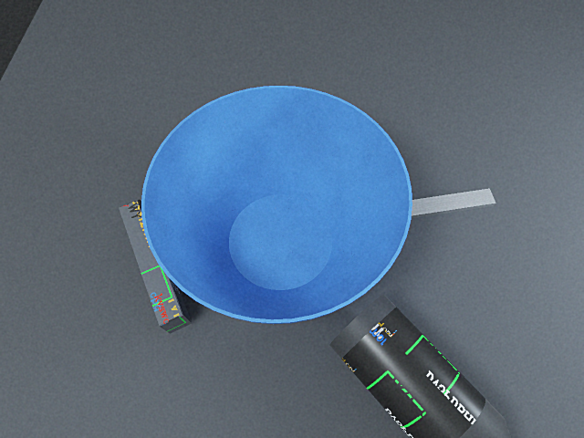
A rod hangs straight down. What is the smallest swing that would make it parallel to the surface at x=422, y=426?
41 deg
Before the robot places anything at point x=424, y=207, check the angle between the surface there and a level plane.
0 deg
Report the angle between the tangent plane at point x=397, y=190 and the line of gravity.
15 deg
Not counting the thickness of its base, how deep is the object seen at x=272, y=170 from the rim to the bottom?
10.7 cm
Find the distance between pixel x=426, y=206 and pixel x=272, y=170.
16.9 cm
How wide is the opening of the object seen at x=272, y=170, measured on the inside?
21.0 cm
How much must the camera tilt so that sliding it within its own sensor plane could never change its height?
26 deg
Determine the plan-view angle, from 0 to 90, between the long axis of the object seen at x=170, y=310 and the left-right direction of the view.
64 deg
